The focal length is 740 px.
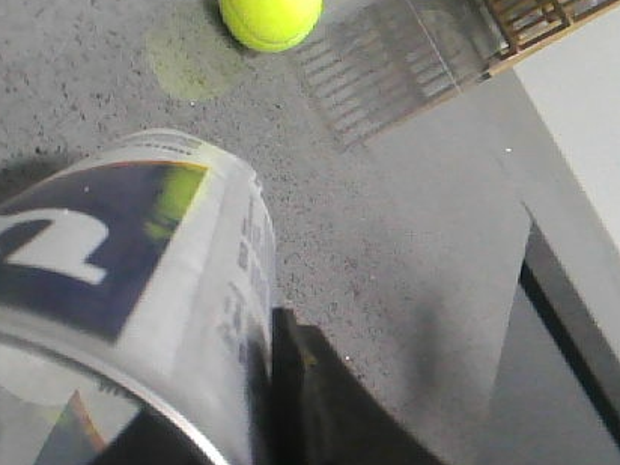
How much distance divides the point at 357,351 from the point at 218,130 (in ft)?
0.504

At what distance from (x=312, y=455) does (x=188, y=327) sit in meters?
0.029

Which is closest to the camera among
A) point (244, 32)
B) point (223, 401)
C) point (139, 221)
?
point (223, 401)

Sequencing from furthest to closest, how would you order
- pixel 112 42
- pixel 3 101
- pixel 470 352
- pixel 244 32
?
pixel 470 352 → pixel 244 32 → pixel 112 42 → pixel 3 101

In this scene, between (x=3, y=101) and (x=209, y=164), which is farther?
(x=3, y=101)

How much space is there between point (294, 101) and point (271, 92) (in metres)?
0.031

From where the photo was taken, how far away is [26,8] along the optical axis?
318mm

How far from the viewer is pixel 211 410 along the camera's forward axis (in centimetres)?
9.0

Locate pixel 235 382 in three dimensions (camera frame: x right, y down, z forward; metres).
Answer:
(-0.010, 0.021, 0.103)

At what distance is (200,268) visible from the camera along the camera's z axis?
124 millimetres

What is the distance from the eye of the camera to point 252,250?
0.514ft

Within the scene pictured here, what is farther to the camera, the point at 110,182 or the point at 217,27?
the point at 217,27

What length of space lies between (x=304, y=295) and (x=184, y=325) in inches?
12.55

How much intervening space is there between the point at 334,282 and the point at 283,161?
3.28 inches

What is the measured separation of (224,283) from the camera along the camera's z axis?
5.05 inches

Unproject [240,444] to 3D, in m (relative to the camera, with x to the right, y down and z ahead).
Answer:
(-0.009, 0.026, 0.090)

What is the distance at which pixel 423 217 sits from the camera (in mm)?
651

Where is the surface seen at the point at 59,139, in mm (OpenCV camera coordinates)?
(-105, -39, 301)

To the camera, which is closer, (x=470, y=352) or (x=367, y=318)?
(x=367, y=318)

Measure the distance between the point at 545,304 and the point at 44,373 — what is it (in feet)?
3.128

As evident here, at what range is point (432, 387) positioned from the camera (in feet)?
1.670

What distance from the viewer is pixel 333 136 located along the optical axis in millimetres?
562

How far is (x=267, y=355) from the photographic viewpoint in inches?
4.99
